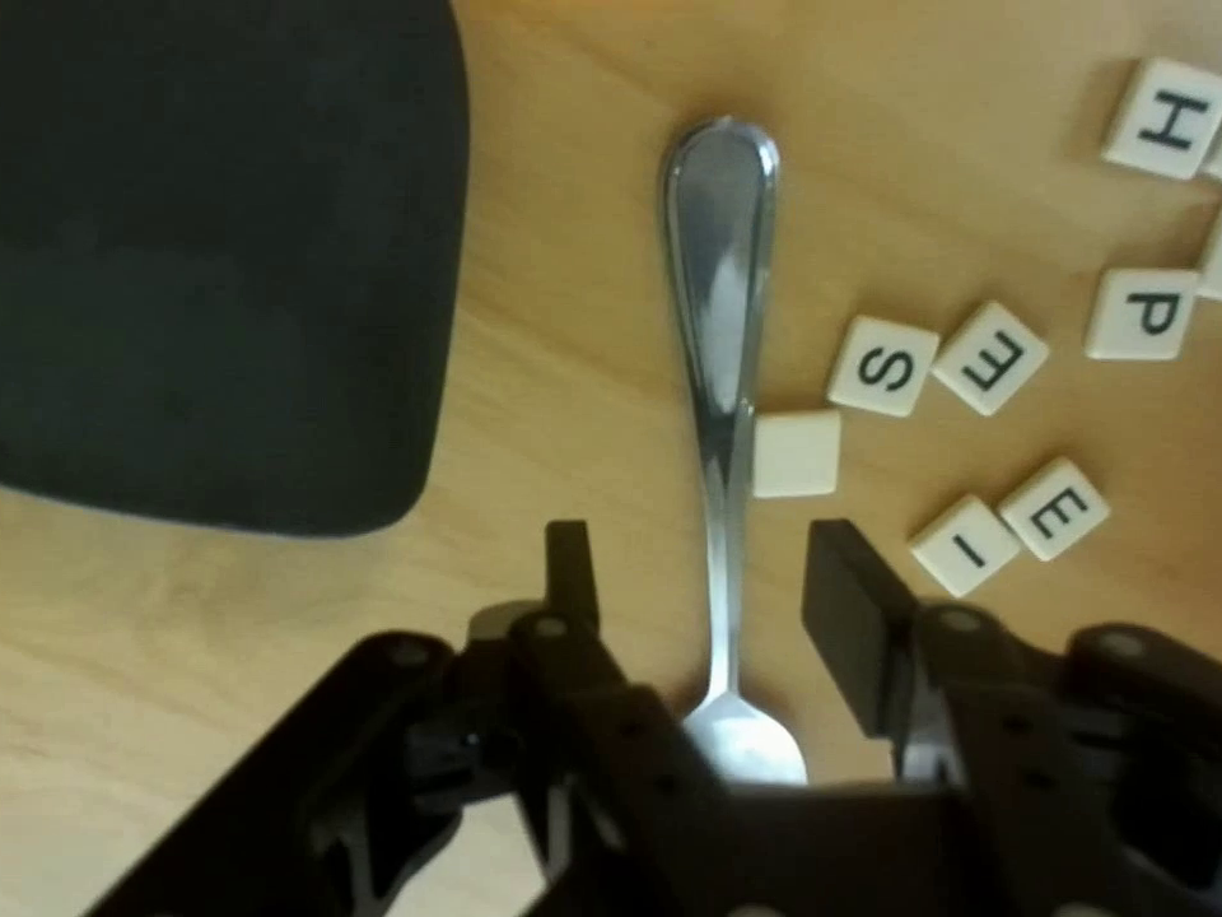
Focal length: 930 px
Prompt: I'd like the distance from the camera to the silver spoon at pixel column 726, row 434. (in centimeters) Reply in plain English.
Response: Somewhere near 20.1 centimetres.

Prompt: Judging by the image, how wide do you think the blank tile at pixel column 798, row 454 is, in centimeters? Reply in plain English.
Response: Something like 1.8 centimetres.

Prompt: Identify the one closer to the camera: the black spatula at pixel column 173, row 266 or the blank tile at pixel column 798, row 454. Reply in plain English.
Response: Looks like the black spatula.

